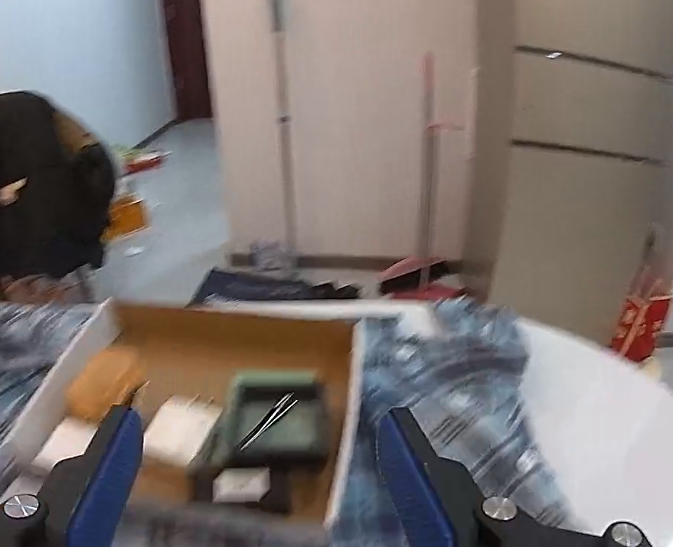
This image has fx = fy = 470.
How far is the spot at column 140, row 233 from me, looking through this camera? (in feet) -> 7.5 ft.
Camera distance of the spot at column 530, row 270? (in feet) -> 4.4 ft.
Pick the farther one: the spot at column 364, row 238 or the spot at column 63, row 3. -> The spot at column 63, row 3.
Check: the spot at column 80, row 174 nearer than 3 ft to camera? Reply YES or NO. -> NO.
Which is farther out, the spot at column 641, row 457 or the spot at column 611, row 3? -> The spot at column 611, row 3.
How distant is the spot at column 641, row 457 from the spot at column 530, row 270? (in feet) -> 3.6 ft.
